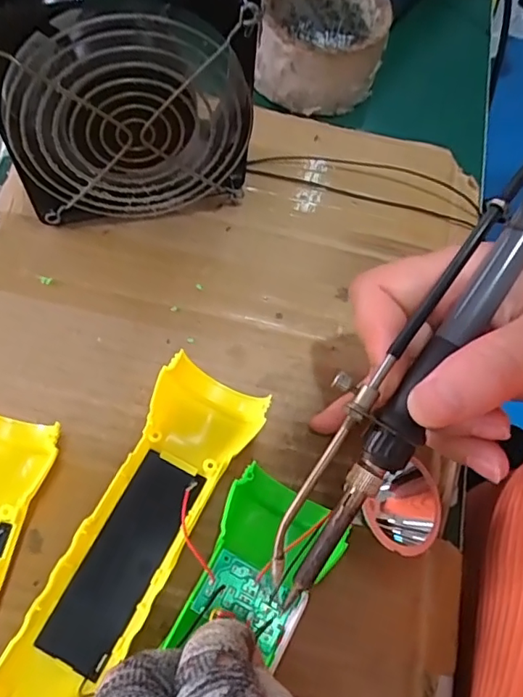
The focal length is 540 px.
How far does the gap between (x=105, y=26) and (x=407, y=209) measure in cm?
20.0

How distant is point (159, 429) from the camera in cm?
24.2

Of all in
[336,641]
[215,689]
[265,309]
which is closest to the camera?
[215,689]

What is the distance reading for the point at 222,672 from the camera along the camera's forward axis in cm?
14.5

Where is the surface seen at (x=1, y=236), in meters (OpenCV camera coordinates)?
(-0.149, -0.064, 0.302)

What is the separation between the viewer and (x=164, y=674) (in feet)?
0.509

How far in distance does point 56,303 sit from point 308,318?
13.8 centimetres

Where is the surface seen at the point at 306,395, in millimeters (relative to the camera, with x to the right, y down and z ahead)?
(23, 25, 282)

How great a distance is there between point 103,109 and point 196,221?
0.089 metres

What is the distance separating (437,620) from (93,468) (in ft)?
0.566

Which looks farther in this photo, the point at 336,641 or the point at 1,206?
the point at 1,206

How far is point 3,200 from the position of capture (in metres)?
0.312

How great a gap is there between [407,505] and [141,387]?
13.8cm

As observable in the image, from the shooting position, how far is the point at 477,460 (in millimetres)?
216

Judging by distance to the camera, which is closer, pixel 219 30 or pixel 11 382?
pixel 219 30

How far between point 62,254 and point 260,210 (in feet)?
0.390

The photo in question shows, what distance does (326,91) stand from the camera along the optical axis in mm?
358

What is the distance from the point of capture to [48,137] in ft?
0.821

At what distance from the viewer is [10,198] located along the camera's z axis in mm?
312

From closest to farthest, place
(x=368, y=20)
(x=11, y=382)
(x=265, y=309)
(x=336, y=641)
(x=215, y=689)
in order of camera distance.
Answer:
(x=215, y=689), (x=336, y=641), (x=11, y=382), (x=265, y=309), (x=368, y=20)

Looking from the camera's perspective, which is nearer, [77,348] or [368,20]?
[77,348]

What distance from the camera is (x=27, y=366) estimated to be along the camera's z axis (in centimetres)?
26.9

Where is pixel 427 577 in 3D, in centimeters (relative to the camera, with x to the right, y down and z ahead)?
(7.6, 10.5, 24.7)
